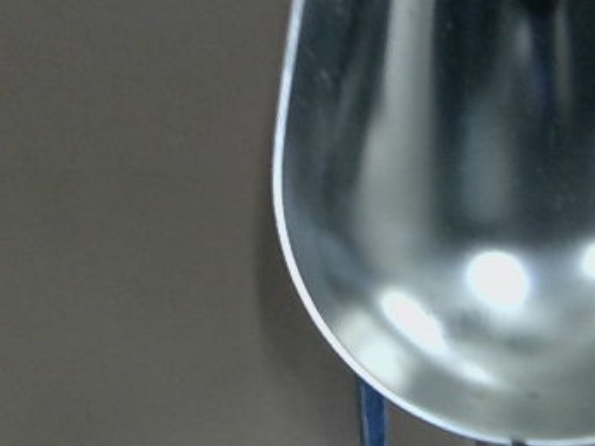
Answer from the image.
**Tell me if the spot at pixel 75,158 is nearer to the camera than 4 in. Return a boolean.**
False

**How far is the spot at pixel 168,263 from where the picture was taken, in inches? No need to be exact. Number only.**
8

**Camera-to-spot at pixel 239,9 range, in inches? No need to be exact. Number only.**
7

**What's the distance to the spot at pixel 23,102 from the camera position, in inches? No need to be exact. Number only.**
8

